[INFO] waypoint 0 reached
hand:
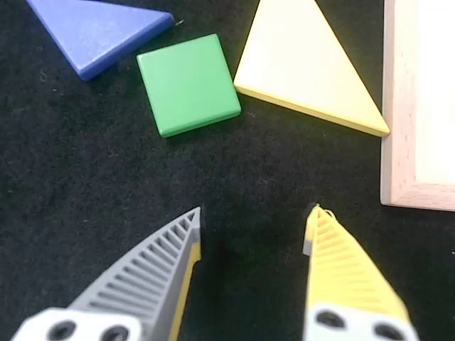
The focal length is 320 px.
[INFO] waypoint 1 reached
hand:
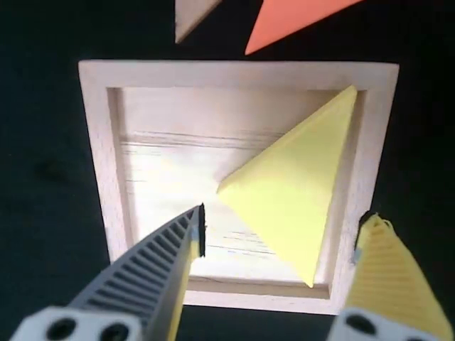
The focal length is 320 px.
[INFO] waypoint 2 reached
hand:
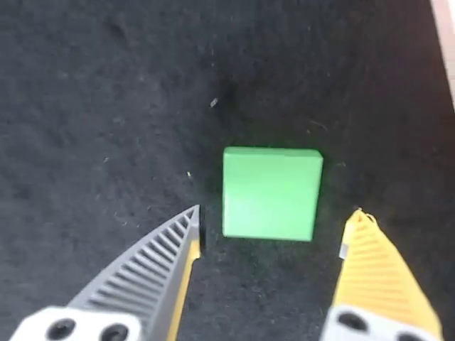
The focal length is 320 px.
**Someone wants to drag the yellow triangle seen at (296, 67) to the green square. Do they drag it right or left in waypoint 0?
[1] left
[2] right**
1

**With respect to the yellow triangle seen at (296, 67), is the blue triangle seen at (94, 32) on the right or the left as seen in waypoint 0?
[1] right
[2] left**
2

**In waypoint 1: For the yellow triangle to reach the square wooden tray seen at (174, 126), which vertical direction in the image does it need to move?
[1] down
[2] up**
2

